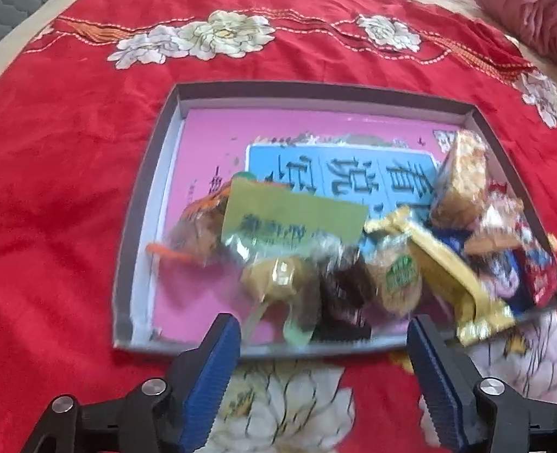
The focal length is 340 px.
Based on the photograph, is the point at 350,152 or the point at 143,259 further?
the point at 350,152

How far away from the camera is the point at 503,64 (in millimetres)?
383

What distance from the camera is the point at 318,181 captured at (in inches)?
10.12

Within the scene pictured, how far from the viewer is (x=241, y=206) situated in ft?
0.60

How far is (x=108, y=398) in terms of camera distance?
154mm

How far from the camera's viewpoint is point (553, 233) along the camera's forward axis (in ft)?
0.81

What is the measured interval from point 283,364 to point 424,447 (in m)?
0.10

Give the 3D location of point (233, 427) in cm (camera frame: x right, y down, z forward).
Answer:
(-2.8, 11.0, 16.2)

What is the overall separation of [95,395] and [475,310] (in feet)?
0.73

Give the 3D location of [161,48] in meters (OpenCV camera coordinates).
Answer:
(-0.149, -0.214, 0.350)

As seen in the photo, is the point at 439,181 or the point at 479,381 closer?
the point at 479,381

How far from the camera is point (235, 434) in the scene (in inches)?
6.28

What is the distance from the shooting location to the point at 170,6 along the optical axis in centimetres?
41.3

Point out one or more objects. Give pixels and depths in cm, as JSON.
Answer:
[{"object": "tray", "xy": [143, 209], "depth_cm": 21.8}]

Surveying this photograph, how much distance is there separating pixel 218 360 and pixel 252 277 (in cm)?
8.4

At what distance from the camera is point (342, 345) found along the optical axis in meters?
0.16

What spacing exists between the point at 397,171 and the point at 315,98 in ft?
0.34

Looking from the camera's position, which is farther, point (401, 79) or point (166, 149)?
point (401, 79)
